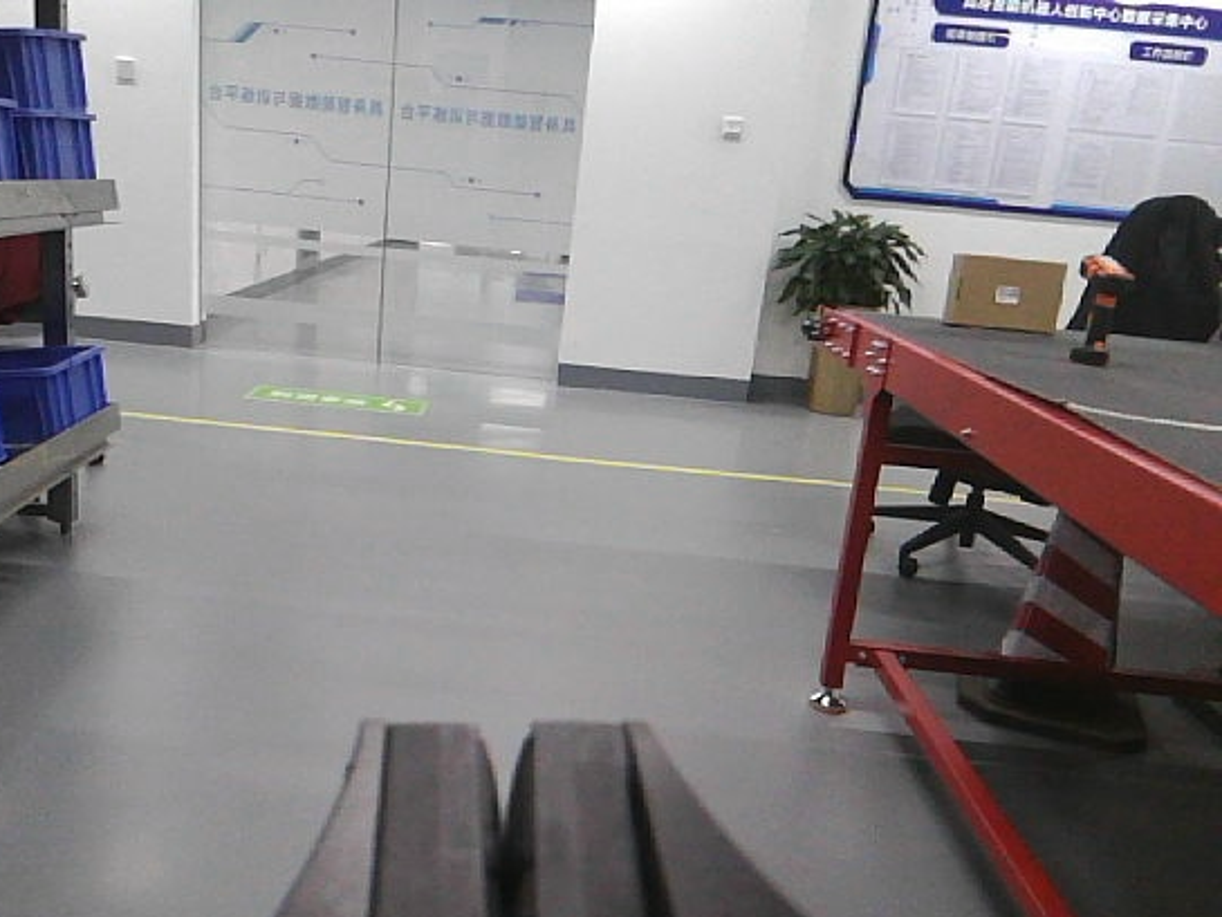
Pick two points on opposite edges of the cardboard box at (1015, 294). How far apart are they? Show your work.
Real size: about 24.7 cm
Edge pixels: (950, 288), (1061, 299)
Size in the image = sqrt((1061 - 950)^2 + (299 - 288)^2) = 112 px
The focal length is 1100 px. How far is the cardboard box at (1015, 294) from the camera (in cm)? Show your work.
Depth = focal length * real size / size in the image = 1100 * 24.7 / 112 = 242.6 cm
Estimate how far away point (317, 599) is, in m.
2.604
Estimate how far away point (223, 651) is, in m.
2.304
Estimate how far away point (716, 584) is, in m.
2.934
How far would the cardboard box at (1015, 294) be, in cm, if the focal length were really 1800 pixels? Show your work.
Depth = focal length * real size / size in the image = 1800 * 24.7 / 112 = 397.0 cm
